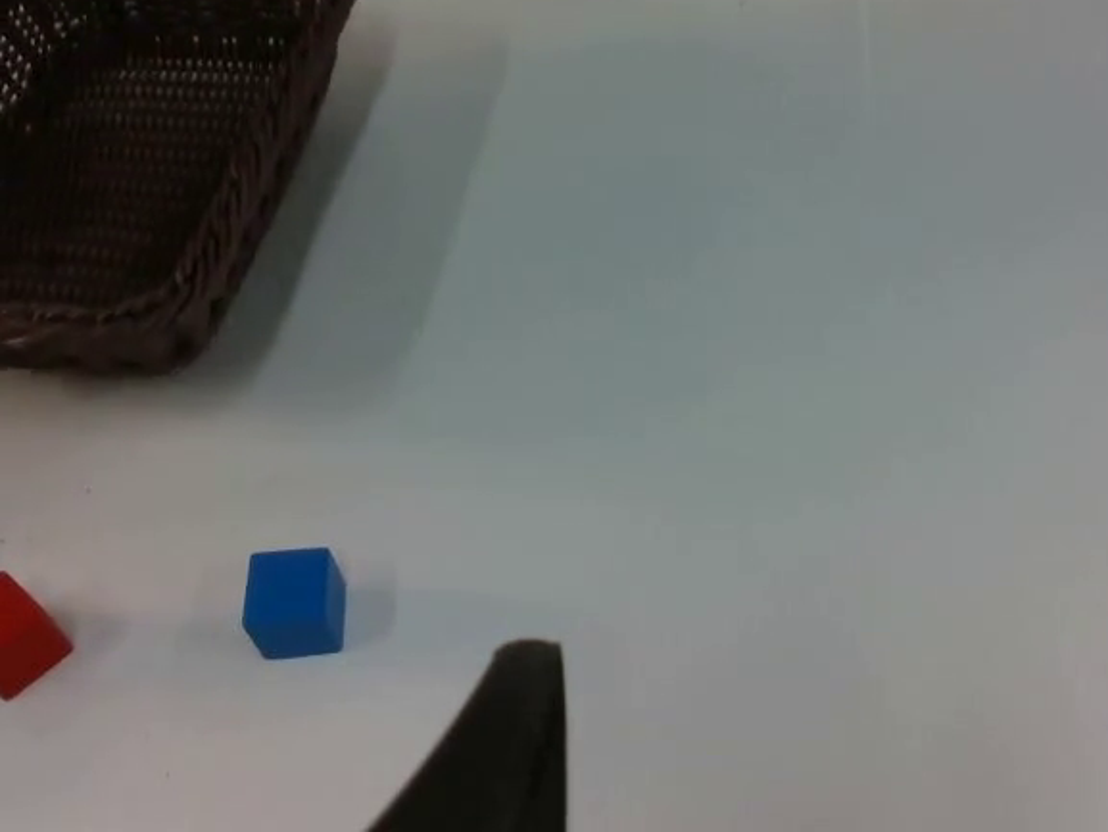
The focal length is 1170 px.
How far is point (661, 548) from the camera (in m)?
0.46
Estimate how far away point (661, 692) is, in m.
0.42
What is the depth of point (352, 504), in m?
0.48
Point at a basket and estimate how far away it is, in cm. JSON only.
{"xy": [168, 39], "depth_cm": 65.4}
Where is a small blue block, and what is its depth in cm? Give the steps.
Pixel: (296, 587)
Edges: (293, 550), (293, 656)
Apparent span = 656 - 550 = 106 px
Actual span: about 3.8 cm
Depth = focal length * actual span / apparent span = 1170 * 3.8 / 106 = 41.9 cm
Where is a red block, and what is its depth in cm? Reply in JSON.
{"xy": [35, 644], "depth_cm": 42.2}
